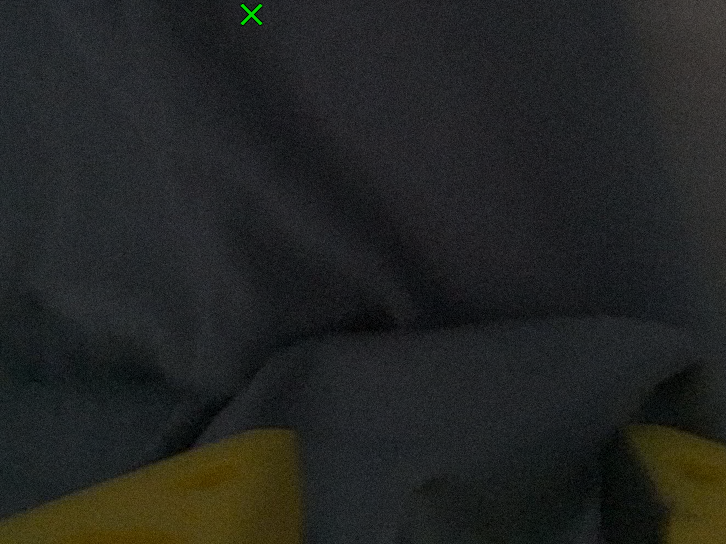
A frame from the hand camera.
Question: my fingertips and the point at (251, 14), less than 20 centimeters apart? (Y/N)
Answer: Y

